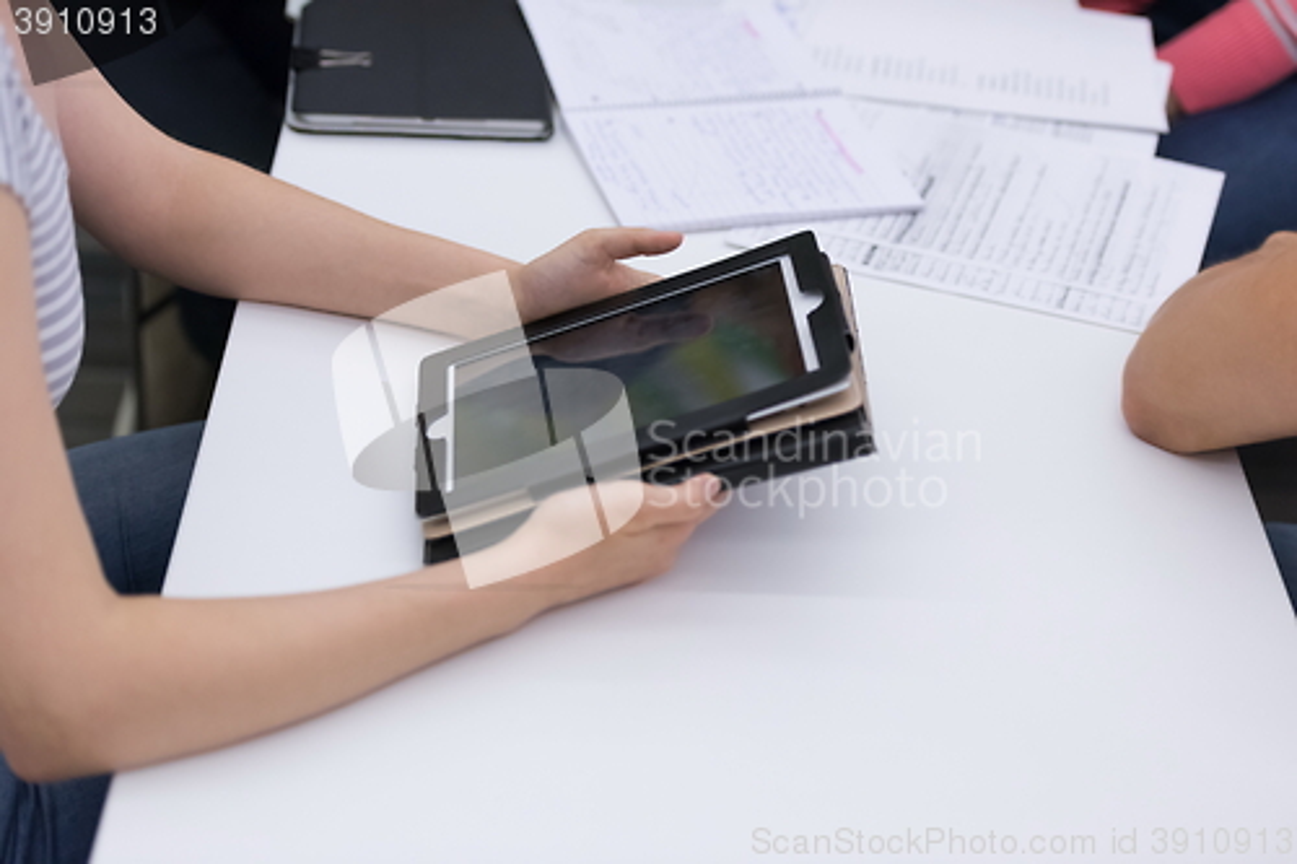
Please report the distance between the lens and the tablet screen. Tell me briefly. It's 31 inches away.
Camera distance of the black tablet computer at <636, 372>? Tell me briefly. It's 30 inches away.
So how far away from us is pixel <9, 364> in this picture? Tell me briefly. Around 26 inches.
Please tell me the depth of pixel <1215, 652> as seen from the camera. Tell me briefly. I'd estimate 30 inches.
Please give distance of pixel <1215, 652> from the black tablet computer at <636, 372>. Tell me briefly. My estimate is 13 inches.
Is pixel <354, 426> less than 50 inches away from where the picture was taken? yes
